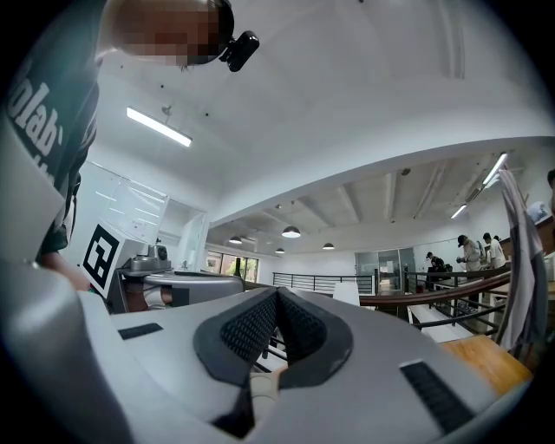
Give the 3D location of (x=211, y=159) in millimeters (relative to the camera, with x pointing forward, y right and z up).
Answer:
(3024, -1762, 1646)

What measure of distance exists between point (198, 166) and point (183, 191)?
821 mm

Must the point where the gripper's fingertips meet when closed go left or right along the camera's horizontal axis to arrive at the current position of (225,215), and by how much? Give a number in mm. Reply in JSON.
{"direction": "left", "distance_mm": 1065}

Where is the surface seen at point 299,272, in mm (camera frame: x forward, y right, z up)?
(6827, 1157, -2731)

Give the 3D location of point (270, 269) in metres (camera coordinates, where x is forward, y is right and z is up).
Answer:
(7.291, -0.424, -2.687)

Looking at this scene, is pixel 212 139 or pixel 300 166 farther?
pixel 212 139

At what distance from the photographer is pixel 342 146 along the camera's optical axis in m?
1.290

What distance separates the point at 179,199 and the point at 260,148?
6.905 feet

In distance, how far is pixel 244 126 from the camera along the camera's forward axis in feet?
7.338

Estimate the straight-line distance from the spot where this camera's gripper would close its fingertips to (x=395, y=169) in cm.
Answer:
161.0

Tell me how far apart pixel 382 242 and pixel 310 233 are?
3.656 meters

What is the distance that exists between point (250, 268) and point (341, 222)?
5.258 meters

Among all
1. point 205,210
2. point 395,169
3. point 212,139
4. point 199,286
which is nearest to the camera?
point 199,286

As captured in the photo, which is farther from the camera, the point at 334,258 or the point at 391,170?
the point at 334,258

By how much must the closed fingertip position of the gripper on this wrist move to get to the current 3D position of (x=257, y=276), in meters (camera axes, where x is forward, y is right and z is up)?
(6.676, -1.148, -2.863)

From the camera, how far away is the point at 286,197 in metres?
1.767

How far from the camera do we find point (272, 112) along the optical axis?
1.967m

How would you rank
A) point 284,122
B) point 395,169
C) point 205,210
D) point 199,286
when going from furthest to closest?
1. point 205,210
2. point 284,122
3. point 395,169
4. point 199,286

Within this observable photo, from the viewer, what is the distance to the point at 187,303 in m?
0.099

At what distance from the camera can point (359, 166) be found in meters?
1.100

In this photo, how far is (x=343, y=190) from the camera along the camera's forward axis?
3711mm

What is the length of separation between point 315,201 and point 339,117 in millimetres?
3356

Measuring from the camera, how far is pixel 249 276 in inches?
258.91

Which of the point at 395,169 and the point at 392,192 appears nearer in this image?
the point at 395,169

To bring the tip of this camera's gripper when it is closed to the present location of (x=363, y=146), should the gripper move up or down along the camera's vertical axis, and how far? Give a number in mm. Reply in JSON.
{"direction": "up", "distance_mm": 858}

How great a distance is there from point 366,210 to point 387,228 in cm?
179.7

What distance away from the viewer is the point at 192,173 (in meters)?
2.794
